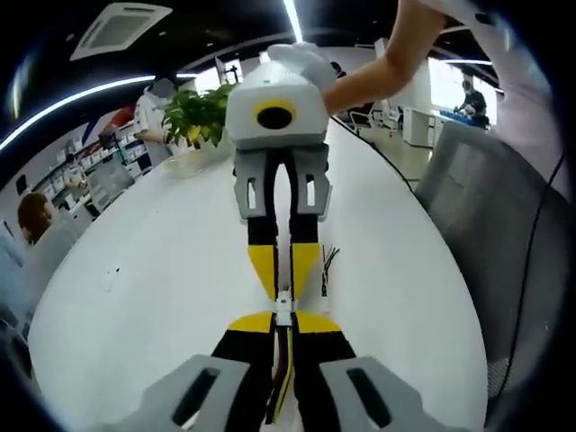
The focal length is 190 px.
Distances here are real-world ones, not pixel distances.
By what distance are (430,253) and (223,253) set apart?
0.297m

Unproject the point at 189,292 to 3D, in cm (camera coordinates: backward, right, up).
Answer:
(-21.8, -13.0, -9.3)

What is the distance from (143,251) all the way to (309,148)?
0.366 metres

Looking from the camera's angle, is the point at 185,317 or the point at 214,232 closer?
the point at 185,317

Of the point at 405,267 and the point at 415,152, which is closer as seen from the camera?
the point at 405,267

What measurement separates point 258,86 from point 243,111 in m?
0.019

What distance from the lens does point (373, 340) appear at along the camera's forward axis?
0.141 m

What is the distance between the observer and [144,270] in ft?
0.853

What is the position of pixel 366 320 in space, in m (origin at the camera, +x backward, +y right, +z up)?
(-0.159, 0.079, -0.097)

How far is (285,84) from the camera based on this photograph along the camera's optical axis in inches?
3.76

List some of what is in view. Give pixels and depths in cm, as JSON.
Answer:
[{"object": "white table", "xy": [153, 270], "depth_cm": 25.9}, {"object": "potted plant", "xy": [198, 117], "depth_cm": 52.7}]

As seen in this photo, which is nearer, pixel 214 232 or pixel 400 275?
pixel 400 275

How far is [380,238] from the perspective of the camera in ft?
0.799

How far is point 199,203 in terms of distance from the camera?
1.356 feet

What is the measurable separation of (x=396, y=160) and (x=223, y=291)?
2801 millimetres

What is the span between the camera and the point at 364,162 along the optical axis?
45.5 centimetres

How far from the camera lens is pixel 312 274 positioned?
0.219m

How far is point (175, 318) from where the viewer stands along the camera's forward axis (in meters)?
0.187
